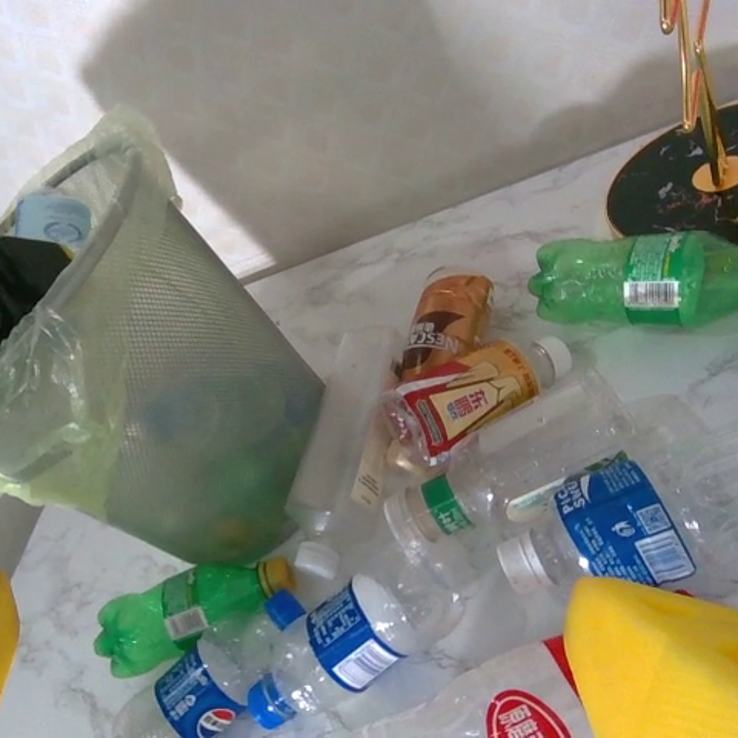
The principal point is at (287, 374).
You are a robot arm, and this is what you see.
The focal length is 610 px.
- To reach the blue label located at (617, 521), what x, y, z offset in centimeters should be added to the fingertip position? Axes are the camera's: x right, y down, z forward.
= [16.5, 3.8, 20.9]
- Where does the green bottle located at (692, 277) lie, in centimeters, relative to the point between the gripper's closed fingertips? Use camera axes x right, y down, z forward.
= [24.8, -9.5, 27.4]
